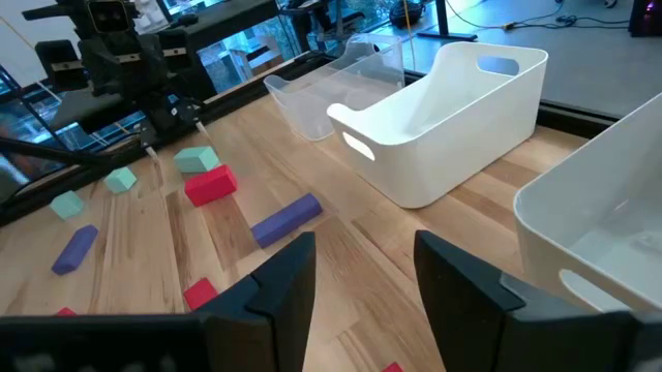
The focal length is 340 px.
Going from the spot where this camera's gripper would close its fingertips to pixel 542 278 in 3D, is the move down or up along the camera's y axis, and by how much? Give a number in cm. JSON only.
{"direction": "down", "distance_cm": 3.1}

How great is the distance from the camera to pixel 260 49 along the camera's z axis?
11.329 feet

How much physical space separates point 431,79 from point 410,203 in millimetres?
187

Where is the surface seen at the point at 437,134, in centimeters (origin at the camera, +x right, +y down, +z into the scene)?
(8.3, -4.3, 27.7)

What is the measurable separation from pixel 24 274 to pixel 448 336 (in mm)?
586

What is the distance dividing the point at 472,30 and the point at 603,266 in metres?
3.466

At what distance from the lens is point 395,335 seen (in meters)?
0.233

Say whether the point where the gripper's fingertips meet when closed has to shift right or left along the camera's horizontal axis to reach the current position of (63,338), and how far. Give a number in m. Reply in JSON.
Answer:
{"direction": "left", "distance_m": 0.040}

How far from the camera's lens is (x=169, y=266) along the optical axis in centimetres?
36.8

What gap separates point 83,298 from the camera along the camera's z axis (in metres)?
0.369

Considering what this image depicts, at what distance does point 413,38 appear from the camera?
3.461 meters

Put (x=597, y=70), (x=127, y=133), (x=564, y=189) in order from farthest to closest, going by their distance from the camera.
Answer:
(x=597, y=70) → (x=127, y=133) → (x=564, y=189)

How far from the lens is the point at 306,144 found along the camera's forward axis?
496 millimetres

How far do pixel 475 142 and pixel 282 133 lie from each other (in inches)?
12.92

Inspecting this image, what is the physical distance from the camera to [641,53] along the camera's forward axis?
1984 mm

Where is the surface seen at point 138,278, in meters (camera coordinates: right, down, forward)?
(-0.221, 0.102, 0.368)

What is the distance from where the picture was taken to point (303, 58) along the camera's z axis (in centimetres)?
80.7

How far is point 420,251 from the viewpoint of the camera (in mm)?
97

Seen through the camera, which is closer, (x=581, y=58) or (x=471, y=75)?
(x=471, y=75)

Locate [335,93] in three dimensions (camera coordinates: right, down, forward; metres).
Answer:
(-0.002, -0.131, 0.471)

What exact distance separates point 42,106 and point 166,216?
3.147 m

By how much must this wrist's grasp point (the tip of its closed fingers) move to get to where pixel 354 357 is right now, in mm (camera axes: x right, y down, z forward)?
(1, 99, 121)

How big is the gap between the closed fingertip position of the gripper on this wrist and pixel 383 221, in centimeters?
21.8

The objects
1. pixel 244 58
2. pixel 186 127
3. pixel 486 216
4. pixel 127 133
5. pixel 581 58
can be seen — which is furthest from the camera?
pixel 244 58

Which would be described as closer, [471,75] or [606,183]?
[606,183]

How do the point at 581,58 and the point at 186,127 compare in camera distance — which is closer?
the point at 186,127

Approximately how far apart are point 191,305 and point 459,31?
3.579 m
